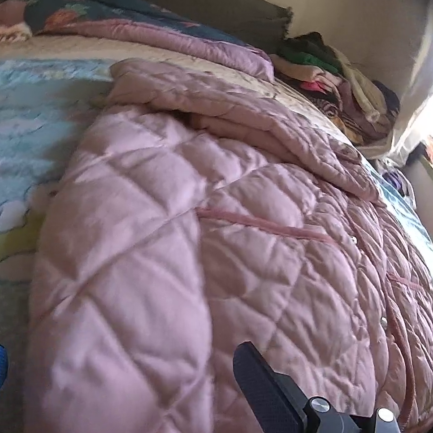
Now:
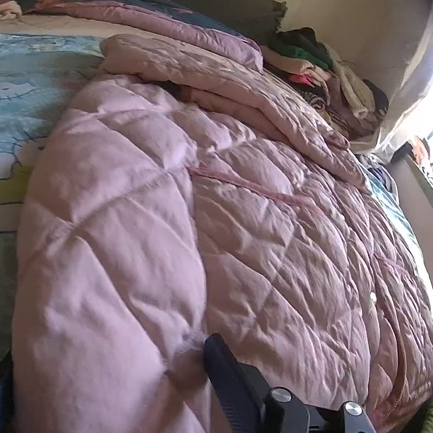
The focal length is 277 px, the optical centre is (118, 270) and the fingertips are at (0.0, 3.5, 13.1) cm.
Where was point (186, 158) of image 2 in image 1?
[193, 199]
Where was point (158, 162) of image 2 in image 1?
[163, 208]
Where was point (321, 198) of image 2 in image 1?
[331, 224]
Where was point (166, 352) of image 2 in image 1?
[166, 399]
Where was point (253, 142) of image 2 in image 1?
[262, 170]
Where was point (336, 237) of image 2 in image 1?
[344, 268]
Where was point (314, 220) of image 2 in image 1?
[322, 253]
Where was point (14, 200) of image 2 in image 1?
[28, 248]
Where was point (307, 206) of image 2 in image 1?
[316, 238]
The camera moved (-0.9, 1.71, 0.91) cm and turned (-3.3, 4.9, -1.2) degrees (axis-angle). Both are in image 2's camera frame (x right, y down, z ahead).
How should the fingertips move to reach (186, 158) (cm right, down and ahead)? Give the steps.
Same point in image 1: (193, 199)
Lens distortion: too large to triangulate
Estimated depth ≈ 17.0 cm
Right of the camera ≈ 4.5 cm
Down from the camera ≈ -7.4 cm
Offset = (right, down, depth) − fingertips = (4.5, -7.4, 17.0) − (0.0, 3.5, 13.1) = (4.5, -10.9, 3.9) cm
Would closing now pinch that exact spot? no
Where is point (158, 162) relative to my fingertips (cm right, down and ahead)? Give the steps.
Same point in image 1: (163, 208)
Lens distortion: too large to triangulate
Estimated depth ≈ 15.1 cm
Right of the camera ≈ 2.3 cm
Down from the camera ≈ -6.2 cm
Offset = (right, down, depth) − fingertips = (2.3, -6.2, 15.1) − (0.0, 3.5, 13.1) = (2.3, -9.7, 2.0) cm
Would closing now pinch that exact spot? no
